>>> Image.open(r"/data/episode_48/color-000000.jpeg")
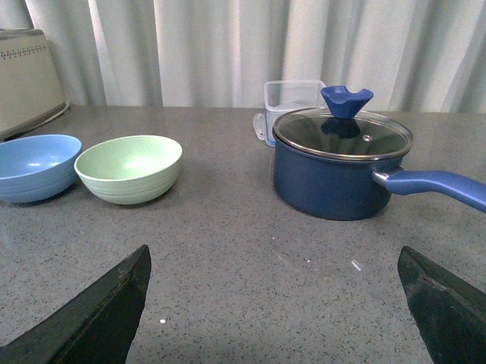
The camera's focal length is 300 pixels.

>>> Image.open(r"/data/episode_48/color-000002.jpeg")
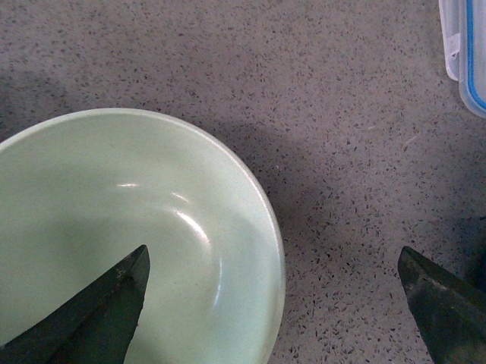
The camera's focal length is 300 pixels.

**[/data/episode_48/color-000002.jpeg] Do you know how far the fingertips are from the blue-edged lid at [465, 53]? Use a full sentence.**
Distance from the claw tips to the blue-edged lid at [465, 53] is estimated at 23.0 centimetres.

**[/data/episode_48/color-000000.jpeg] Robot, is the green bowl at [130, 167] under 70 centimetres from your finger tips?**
yes

